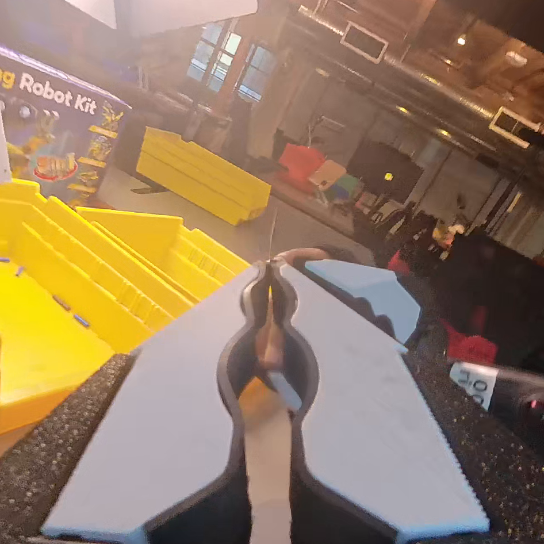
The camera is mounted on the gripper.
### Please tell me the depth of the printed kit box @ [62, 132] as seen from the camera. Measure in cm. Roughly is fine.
About 64cm.

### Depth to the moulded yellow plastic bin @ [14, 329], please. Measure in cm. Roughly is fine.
47cm.

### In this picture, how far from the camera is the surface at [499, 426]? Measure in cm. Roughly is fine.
That's 8cm.

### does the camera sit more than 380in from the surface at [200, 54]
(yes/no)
No

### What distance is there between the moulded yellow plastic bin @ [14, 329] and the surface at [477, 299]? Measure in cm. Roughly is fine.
I'd say 133cm.

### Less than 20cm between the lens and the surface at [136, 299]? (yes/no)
No

